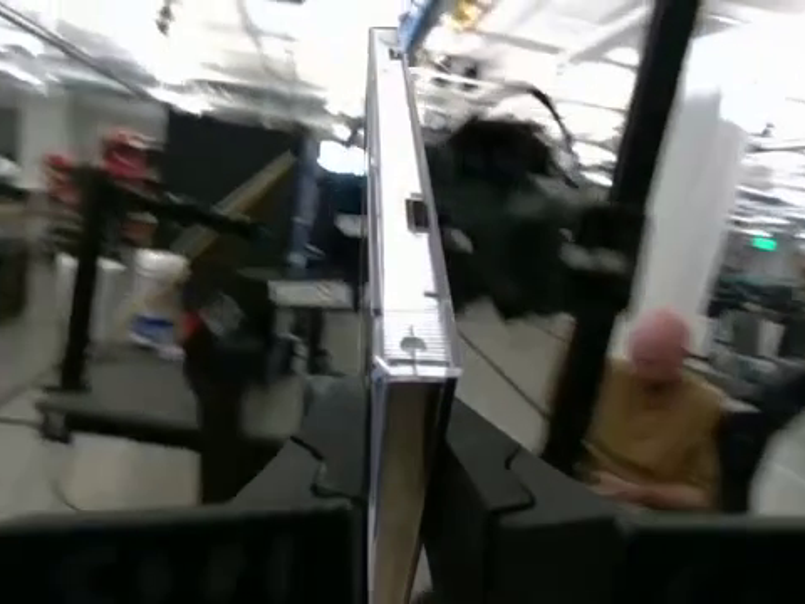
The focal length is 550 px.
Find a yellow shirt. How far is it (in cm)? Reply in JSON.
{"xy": [651, 443], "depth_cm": 173.7}
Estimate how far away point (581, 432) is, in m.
0.56
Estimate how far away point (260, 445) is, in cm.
91.4
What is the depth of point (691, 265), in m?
3.79
